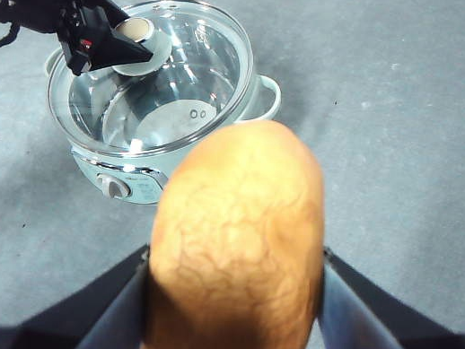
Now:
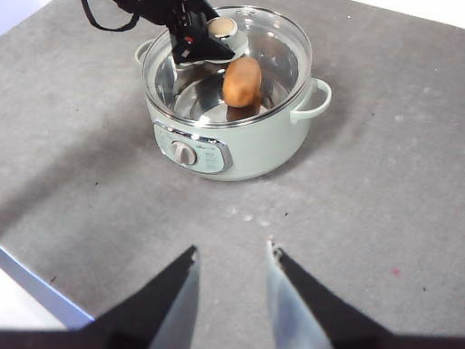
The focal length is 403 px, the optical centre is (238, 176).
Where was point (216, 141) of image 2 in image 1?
[149, 170]
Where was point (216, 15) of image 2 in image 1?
[125, 15]
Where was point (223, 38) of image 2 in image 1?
[138, 43]
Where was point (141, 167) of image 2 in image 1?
[74, 198]
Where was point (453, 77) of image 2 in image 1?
[424, 47]
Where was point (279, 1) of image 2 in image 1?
out of view
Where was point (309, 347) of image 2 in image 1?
on the gripper
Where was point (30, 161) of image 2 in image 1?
out of view
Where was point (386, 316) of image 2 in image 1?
out of view
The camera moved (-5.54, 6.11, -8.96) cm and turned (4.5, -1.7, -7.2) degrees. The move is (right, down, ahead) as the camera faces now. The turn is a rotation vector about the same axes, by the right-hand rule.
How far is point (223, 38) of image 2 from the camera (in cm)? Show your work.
Same point in image 1: (138, 43)
Lens distortion: small
With the camera's turn undone = (138, 43) rotated by (-4.5, 1.7, 7.2) degrees = (168, 68)
Disparity in x = 168 − 223 = -55 px
Pixels from centre = 168 − 238 = -70 px
Depth = (focal length × move right − pixels from centre × move ahead) / disparity = (403 × (-5.54) − (-70) × (-8.96)) / (-55) = (-2232.62 − 627.2) / (-55) = -2859.82 / (-55) = 52.0 cm
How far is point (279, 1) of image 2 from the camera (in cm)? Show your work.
Same point in image 1: out of view, so can't triangulate
Estimated depth ≈ 86.6 cm
